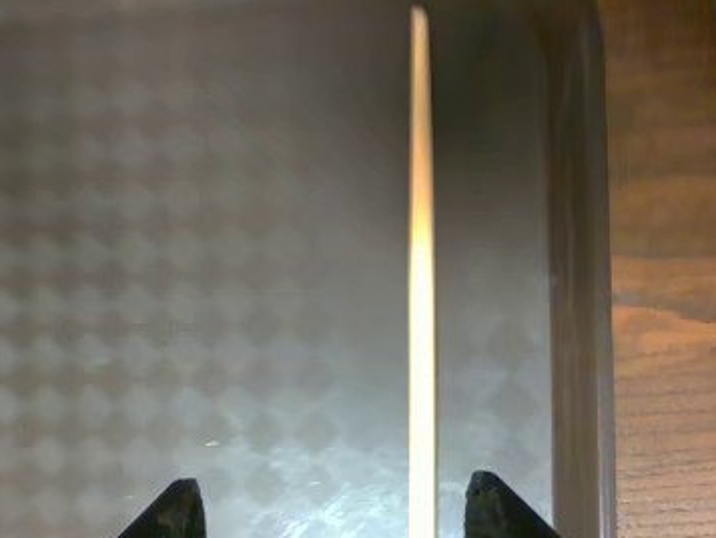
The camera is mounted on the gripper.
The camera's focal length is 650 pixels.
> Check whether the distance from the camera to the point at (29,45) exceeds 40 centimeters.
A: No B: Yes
A: No
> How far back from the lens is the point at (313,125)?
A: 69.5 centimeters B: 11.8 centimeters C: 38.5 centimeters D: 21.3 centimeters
D: 21.3 centimeters
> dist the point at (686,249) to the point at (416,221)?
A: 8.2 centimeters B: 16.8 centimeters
A: 8.2 centimeters
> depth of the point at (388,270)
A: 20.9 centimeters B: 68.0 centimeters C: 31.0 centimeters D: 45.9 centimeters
A: 20.9 centimeters
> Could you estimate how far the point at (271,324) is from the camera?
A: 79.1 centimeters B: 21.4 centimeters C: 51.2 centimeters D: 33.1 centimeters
B: 21.4 centimeters
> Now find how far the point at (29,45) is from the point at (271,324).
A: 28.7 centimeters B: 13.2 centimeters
B: 13.2 centimeters
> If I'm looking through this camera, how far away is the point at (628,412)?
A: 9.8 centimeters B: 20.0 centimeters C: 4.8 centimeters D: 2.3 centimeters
B: 20.0 centimeters
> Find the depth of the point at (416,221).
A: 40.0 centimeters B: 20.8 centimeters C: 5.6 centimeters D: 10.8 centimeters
B: 20.8 centimeters
